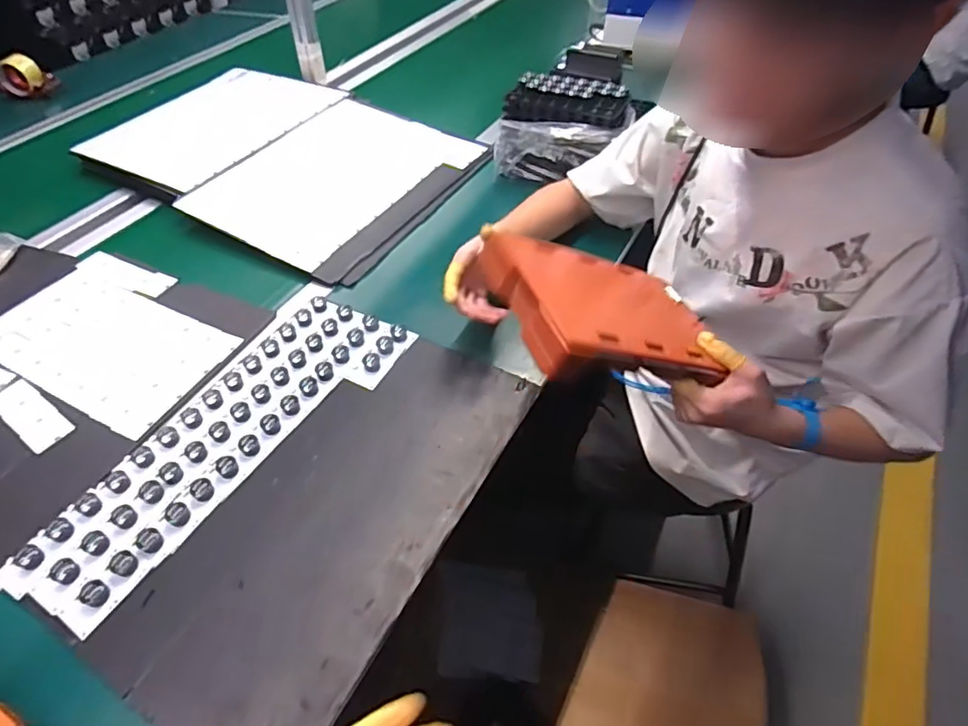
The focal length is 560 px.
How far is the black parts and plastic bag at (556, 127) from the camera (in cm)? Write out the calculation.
Opposite edges: (500, 117), (635, 116)
Actual span ≈ 23.4 cm
Apparent span = sqrt((635 - 500)^2 + (117 - 116)^2) = 135 px
Distance from the camera = focal length * actual span / apparent span = 560 * 23.4 / 135 = 97.1 cm
